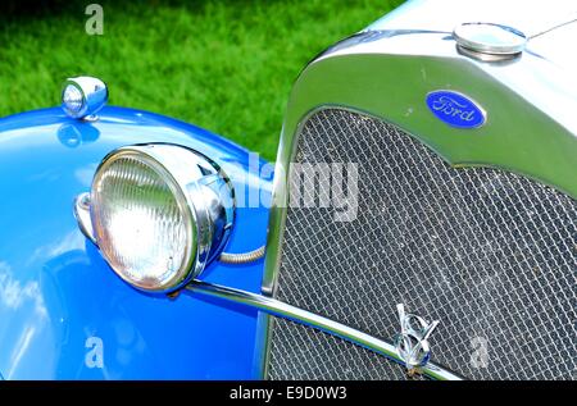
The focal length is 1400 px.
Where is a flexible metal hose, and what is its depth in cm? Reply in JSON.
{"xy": [242, 256], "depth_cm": 191.8}
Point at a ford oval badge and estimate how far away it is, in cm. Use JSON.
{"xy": [455, 109], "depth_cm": 161.3}
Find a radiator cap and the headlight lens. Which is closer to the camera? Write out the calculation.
Radiator cap: pixel (489, 40), depth ≈ 160.8 cm
Headlight lens: pixel (159, 214), depth ≈ 179.2 cm
Depths: 160.8 < 179.2
Closer: radiator cap
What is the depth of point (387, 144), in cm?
170.5
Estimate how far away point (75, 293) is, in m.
1.94
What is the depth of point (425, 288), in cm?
176.0
